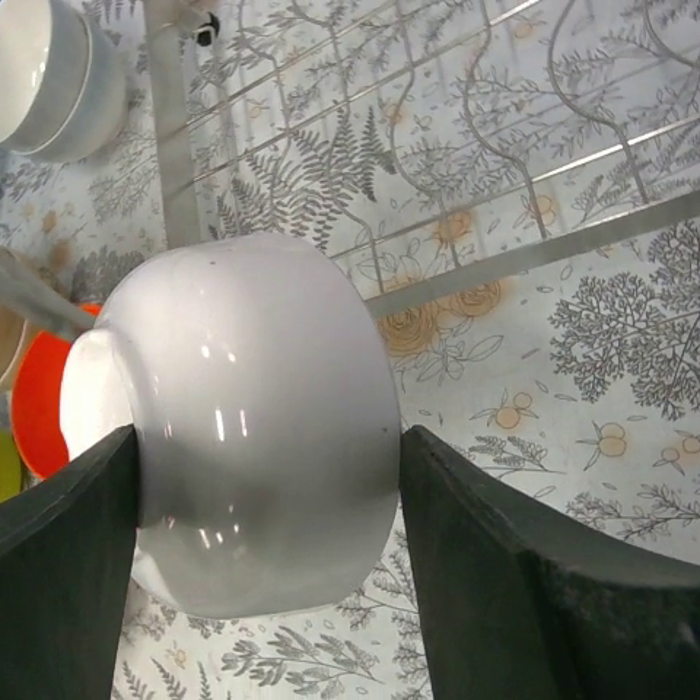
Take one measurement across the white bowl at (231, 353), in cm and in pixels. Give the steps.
Actual size ≈ 9.0 cm
Opposite edges: (198, 245), (265, 612)
Size in pixels = √((265 - 198)² + (612 - 245)²) = 373 px
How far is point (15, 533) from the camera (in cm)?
8.2
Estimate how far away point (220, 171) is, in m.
0.44
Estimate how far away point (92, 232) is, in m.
0.52
